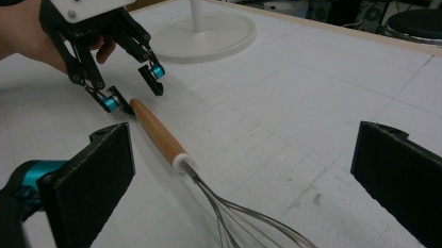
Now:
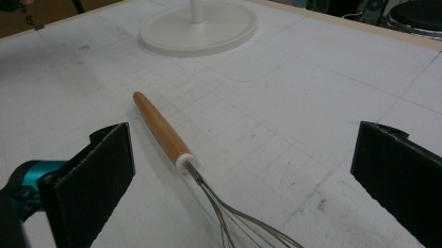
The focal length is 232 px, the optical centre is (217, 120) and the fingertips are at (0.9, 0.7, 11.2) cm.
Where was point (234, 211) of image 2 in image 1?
[232, 205]
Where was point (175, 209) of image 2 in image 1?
[172, 206]
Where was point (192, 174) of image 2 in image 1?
[188, 172]
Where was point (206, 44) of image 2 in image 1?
[206, 51]
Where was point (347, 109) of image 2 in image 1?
[343, 110]
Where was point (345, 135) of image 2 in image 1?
[340, 134]
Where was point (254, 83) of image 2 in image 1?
[252, 87]
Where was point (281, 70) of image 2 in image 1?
[279, 75]
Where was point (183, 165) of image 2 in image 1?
[180, 165]
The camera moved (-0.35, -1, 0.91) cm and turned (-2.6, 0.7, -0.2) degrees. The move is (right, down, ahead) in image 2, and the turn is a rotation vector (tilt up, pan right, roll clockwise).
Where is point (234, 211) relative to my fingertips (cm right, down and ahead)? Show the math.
In image 1: (232, 205)
Lens distortion: small
Corrected for the turn = (232, 205) rotated by (2.6, -0.7, 0.2) degrees = (229, 193)
Shift in y = 193 − 211 = -18 px
Pixels from centre = 193 − 120 = 73 px
Depth = (focal length × move down − pixels from centre × move ahead) / shift = (232 × (-1) − 73 × 0.91) / (-18) = (-232 − 66.43) / (-18) = -298.43 / (-18) = 16.6 cm
Right of the camera = (x − centre x) × depth / focal length = (234 − 217) × 16.6 / 232 = 1.2 cm
Down from the camera = (y − centre y) × depth / focal length = (211 − 120) × 16.6 / 232 = 6.5 cm
Offset = (right, down, depth) − fingertips = (1.2, 6.5, 16.6) − (0.9, 0.7, 11.2) = (0.3, 5.8, 5.4) cm
If I closed now, would that point be between the fingertips? no
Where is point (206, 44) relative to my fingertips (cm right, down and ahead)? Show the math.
In image 1: (206, 51)
Lens distortion: small
Corrected for the turn = (206, 51) rotated by (2.6, -0.7, 0.2) degrees = (203, 39)
Shift in y = 39 − 44 = -5 px, too small to triangulate
Depth ≈ 34.8 cm
Right of the camera ≈ -1.6 cm
Down from the camera ≈ -11.6 cm
Offset = (right, down, depth) − fingertips = (-1.6, -11.6, 34.8) − (0.9, 0.7, 11.2) = (-2.5, -12.3, 23.6) cm
If I closed now, would that point be between the fingertips? no
